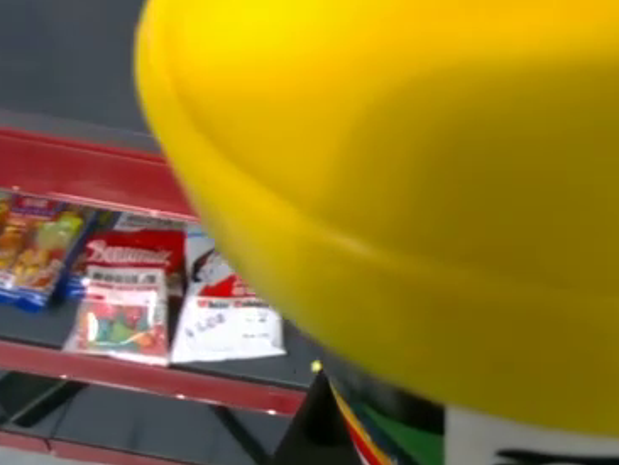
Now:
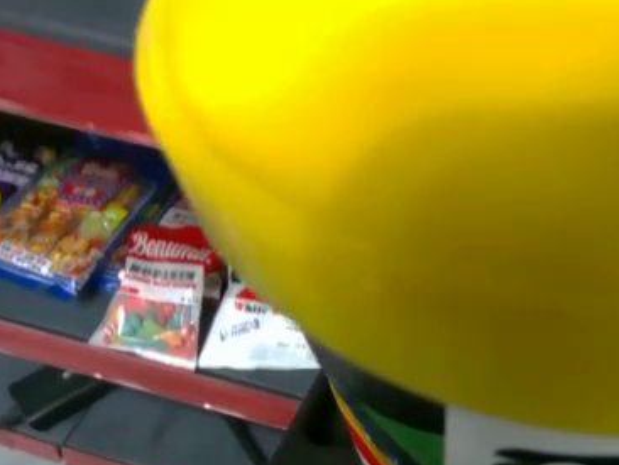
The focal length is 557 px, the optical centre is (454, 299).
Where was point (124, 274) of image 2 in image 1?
[88, 282]
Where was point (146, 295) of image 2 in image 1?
[112, 300]
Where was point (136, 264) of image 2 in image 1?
[98, 272]
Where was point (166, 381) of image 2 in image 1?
[143, 378]
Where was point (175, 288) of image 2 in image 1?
[138, 291]
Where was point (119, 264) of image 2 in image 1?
[80, 272]
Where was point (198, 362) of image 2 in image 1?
[170, 358]
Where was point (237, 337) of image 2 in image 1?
[204, 332]
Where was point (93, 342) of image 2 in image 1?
[67, 349]
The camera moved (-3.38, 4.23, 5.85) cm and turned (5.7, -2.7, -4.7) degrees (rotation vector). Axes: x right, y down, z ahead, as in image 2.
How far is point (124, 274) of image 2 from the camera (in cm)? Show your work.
In image 1: (88, 282)
Lens distortion: small
Without the rotation = (88, 282) rotated by (-5.7, 2.7, 4.7) degrees = (125, 309)
Shift in y = 309 - 274 = 35 px
Pixels from centre = 309 - 299 = 10 px
Depth = (focal length * move down - pixels from centre * move ahead) / shift = (557 * 4.23 - 10 * 5.85) / 35 = (2356.11 - 58.5) / 35 = 2297.61 / 35 = 65.6 cm
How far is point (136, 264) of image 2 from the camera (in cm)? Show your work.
In image 1: (98, 272)
Lens distortion: small
Without the rotation = (98, 272) rotated by (-5.7, 2.7, 4.7) degrees = (136, 300)
Shift in y = 300 - 264 = 36 px
Pixels from centre = 300 - 299 = 1 px
Depth = (focal length * move down - pixels from centre * move ahead) / shift = (557 * 4.23 - 1 * 5.85) / 36 = (2356.11 - 5.85) / 36 = 2350.26 / 36 = 65.3 cm
